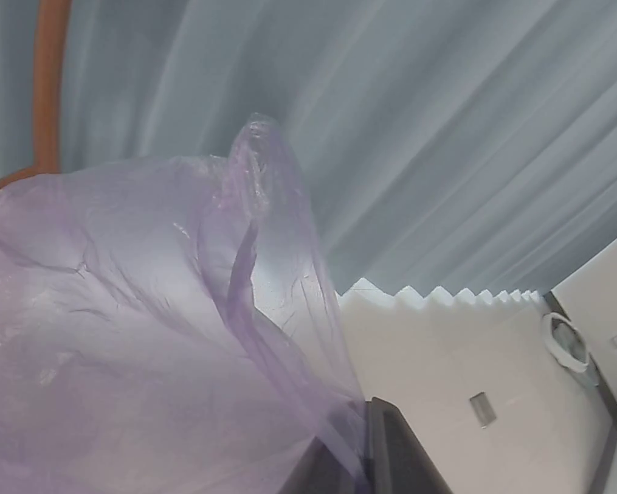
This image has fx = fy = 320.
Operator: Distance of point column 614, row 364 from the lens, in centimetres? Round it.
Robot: Close to 142 cm.
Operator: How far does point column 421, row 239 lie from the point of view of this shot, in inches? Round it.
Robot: I'd estimate 33 in.
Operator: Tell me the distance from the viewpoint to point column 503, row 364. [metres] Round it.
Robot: Looks like 1.17 m.
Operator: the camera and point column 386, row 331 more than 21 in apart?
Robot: Yes
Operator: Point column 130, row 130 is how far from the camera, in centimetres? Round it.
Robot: I'd say 37 cm.
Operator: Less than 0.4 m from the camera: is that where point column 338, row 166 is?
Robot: No
